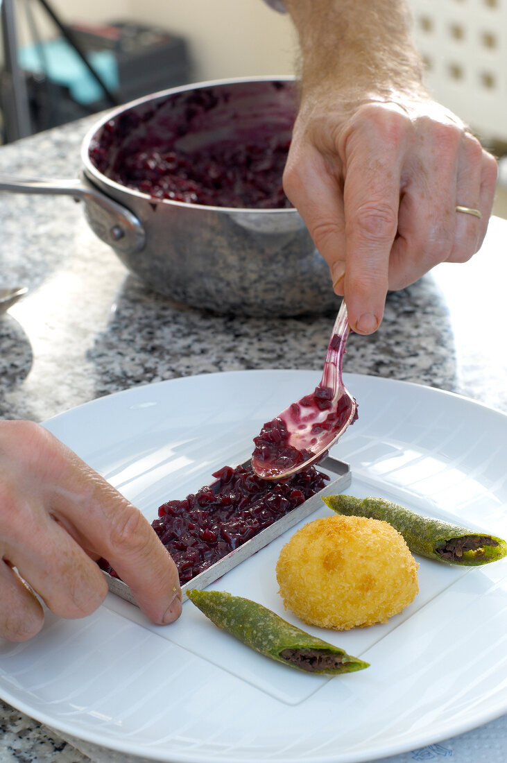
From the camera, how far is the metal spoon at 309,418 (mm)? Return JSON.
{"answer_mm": 584}

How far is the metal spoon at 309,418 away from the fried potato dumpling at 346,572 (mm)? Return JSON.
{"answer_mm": 103}

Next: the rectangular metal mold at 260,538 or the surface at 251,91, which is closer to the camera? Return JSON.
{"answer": "rectangular metal mold at 260,538"}

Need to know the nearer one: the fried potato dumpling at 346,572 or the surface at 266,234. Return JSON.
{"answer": "fried potato dumpling at 346,572"}

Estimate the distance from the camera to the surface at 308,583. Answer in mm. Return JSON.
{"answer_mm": 492}

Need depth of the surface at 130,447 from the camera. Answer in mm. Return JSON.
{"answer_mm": 596}

